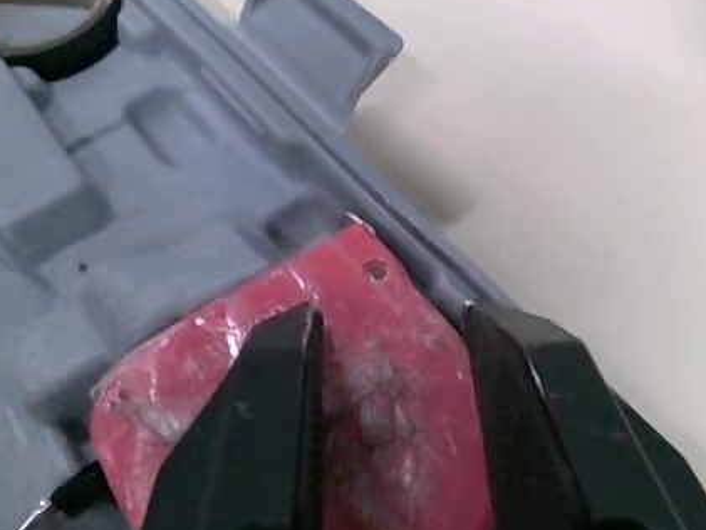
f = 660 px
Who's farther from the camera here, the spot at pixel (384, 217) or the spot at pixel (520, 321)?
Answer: spot at pixel (384, 217)
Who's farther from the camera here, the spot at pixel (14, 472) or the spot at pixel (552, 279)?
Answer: spot at pixel (552, 279)
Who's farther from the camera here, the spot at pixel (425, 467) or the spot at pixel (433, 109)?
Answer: spot at pixel (433, 109)
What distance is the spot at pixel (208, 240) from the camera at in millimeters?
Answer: 120
